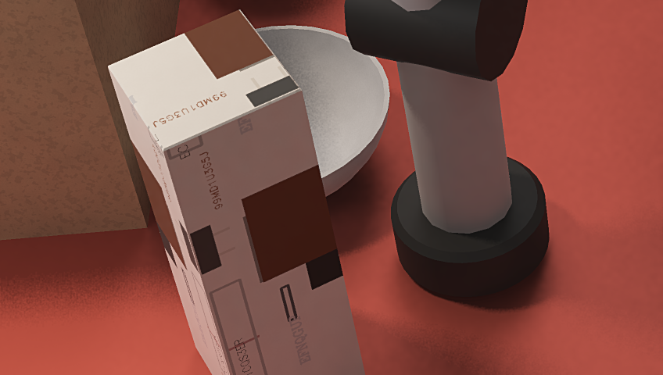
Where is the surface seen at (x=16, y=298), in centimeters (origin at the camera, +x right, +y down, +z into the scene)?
(-17.9, 6.3, 109.4)

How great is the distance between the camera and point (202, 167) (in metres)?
0.87

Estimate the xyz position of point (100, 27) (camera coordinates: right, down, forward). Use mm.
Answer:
(-126, -87, 1049)

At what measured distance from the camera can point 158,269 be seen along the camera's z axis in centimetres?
109.3

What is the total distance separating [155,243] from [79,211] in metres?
0.05

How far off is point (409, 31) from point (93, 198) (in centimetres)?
26.1

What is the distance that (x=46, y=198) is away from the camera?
43.47 inches

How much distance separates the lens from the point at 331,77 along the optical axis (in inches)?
45.45

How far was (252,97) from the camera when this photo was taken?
87.2cm

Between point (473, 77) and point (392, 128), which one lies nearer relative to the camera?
point (473, 77)

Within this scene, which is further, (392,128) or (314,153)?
(392,128)

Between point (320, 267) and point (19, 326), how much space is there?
218mm

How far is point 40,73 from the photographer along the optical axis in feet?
3.40

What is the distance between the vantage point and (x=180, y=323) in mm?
1061

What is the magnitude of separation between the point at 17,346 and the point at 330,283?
8.26 inches

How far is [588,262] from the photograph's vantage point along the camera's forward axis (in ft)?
3.43

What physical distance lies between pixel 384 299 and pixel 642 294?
0.456 ft

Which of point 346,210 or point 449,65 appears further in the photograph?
point 346,210

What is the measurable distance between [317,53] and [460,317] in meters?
0.21

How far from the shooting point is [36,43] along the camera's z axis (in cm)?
102.2

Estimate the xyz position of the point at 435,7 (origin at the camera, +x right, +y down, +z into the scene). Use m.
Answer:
(0.050, -0.085, 0.915)
